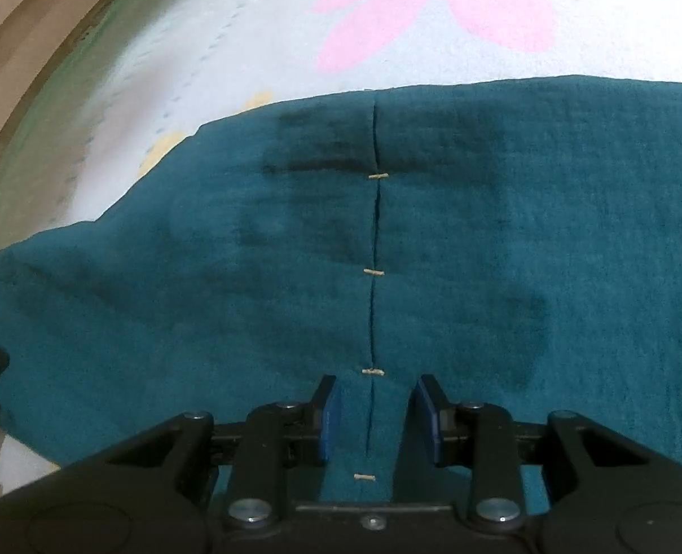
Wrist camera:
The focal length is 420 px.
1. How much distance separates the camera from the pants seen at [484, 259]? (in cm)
14.1cm
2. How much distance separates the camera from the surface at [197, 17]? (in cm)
44.7cm
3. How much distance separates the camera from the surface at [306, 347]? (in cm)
16.0cm
